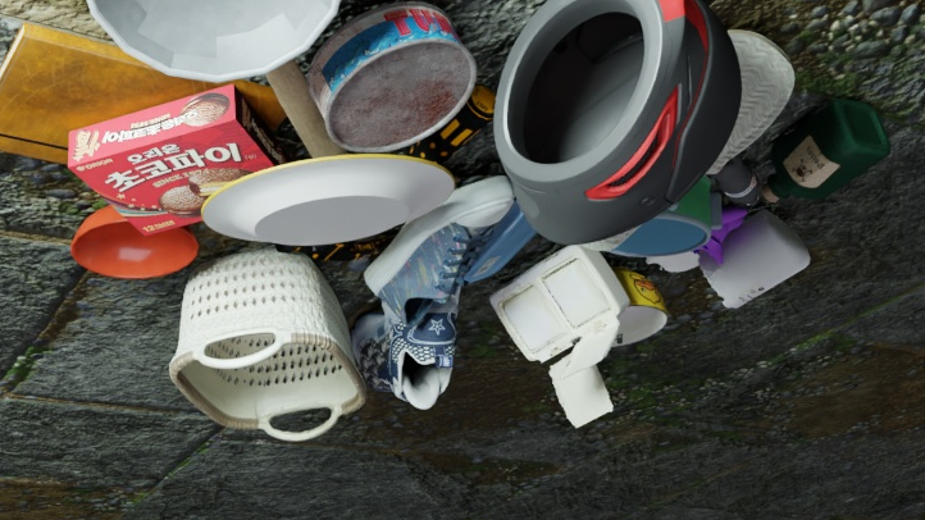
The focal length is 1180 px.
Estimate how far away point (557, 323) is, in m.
1.246
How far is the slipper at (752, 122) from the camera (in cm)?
106.4
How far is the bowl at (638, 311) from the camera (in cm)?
137.7
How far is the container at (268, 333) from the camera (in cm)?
128.6
